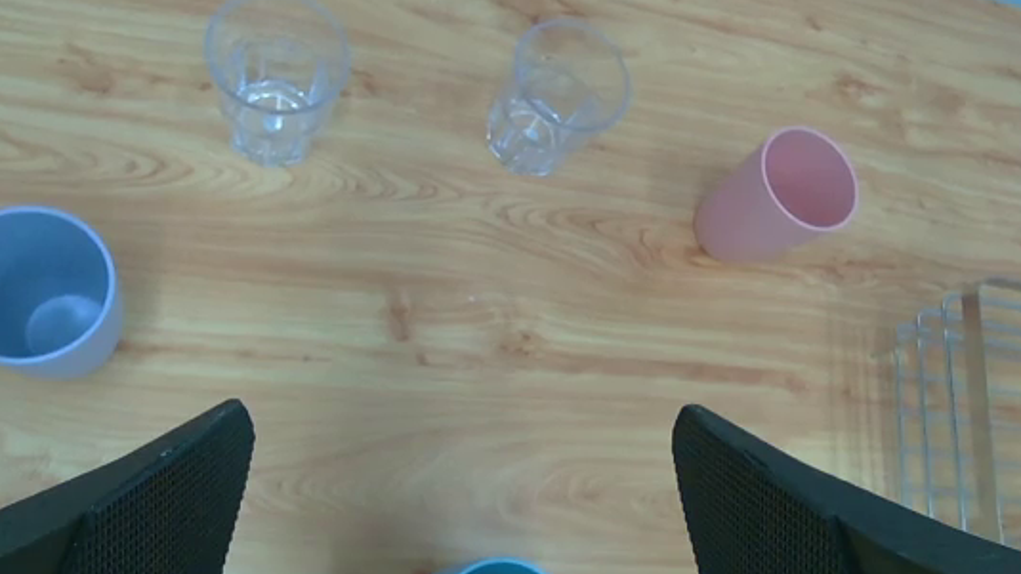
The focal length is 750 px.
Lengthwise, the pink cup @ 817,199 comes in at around 112 mm.
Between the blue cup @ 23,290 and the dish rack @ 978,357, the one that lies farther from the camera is the dish rack.
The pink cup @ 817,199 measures 70 mm across.
